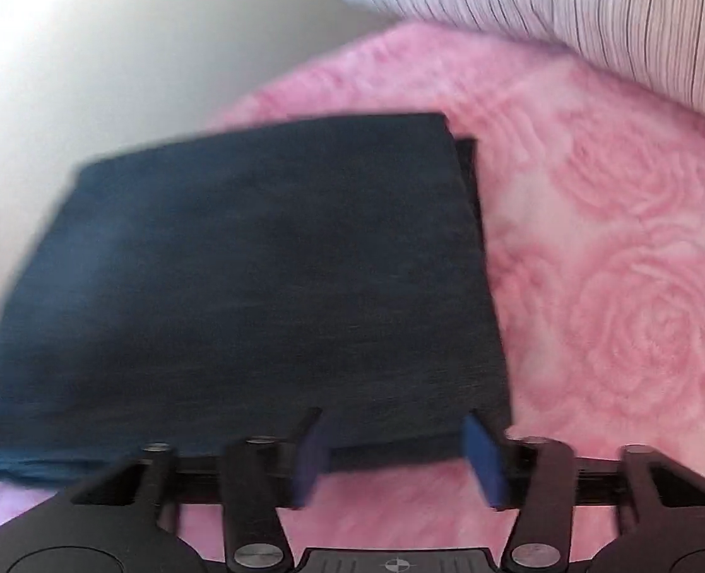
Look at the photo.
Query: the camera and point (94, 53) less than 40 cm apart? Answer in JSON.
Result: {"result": false}
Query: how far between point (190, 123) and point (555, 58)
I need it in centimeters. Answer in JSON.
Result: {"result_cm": 117.8}
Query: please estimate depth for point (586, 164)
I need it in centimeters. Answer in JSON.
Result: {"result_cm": 28.3}
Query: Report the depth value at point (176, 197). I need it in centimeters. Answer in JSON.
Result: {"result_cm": 27.9}
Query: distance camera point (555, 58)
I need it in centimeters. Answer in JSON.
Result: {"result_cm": 35.1}
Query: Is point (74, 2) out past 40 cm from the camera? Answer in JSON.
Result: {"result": true}
